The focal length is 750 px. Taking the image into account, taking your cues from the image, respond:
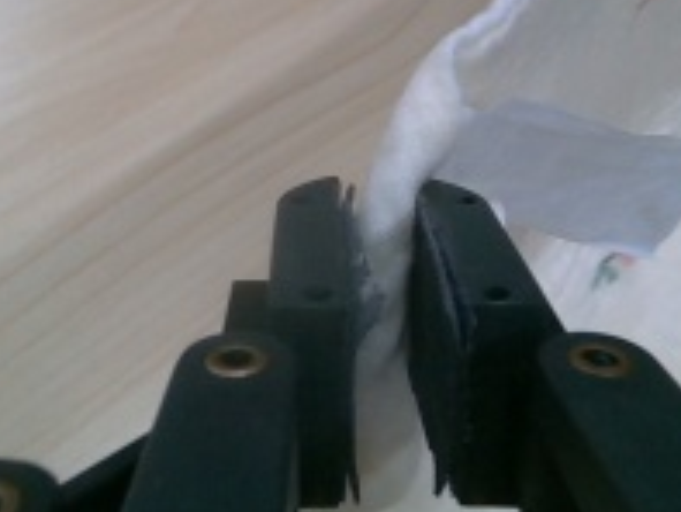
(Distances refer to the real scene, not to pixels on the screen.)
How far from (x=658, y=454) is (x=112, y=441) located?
15.4 cm

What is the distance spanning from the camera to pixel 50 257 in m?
0.211

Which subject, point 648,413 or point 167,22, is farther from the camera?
point 167,22

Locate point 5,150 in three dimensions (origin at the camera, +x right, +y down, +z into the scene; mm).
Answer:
(-106, -33, 229)

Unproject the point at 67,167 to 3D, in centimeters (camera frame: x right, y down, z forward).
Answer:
(-8.6, -2.8, 23.1)

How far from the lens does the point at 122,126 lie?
246 mm

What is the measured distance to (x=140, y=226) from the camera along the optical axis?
8.84 inches

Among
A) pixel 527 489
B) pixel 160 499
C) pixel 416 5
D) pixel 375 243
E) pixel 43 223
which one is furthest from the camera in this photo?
pixel 416 5

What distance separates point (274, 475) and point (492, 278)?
0.118 ft

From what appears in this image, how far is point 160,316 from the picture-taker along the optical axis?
8.24 inches

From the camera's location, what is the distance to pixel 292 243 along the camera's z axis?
0.090 meters

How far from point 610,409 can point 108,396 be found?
15.4 centimetres

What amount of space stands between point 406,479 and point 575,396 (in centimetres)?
13.6

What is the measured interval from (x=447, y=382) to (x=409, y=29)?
257 millimetres

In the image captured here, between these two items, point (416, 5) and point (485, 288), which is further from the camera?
point (416, 5)

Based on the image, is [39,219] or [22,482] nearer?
[22,482]

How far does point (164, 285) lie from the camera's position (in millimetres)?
215

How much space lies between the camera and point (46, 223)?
0.218 meters

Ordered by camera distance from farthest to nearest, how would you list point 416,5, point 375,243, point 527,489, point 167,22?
point 416,5 → point 167,22 → point 375,243 → point 527,489

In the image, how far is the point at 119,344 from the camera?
0.202m

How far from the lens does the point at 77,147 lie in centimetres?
23.7

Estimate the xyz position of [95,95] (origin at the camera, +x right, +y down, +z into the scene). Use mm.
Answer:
(-85, -55, 251)

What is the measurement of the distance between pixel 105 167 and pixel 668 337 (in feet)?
0.610
